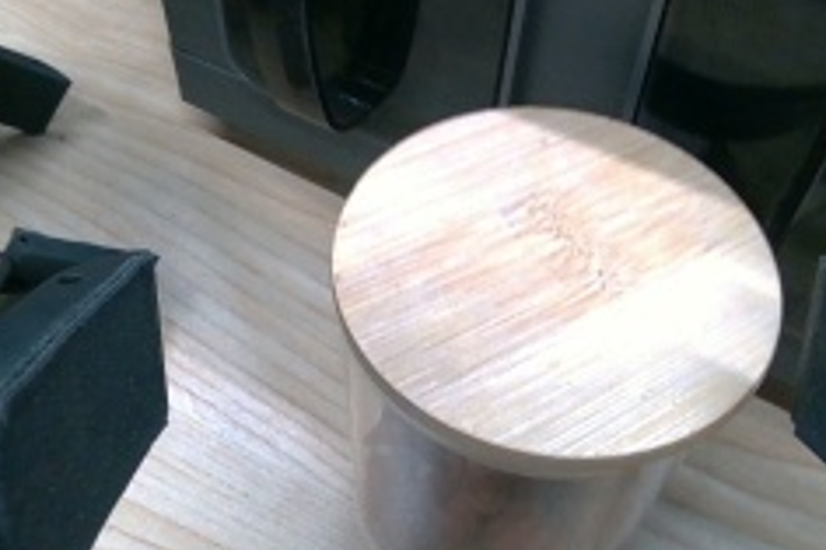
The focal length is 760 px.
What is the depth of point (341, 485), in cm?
18.1
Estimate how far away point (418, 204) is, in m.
0.12
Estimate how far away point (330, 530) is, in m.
0.17
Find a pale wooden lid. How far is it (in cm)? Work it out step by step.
Position in the image: (554, 275)
Edges: (337, 290), (778, 290)
Span in pixels = 778 - 337 = 441 px
Actual span ~ 6.5 cm
Depth = focal length * actual span / span in pixels = 760 * 6.5 / 441 = 11.2 cm
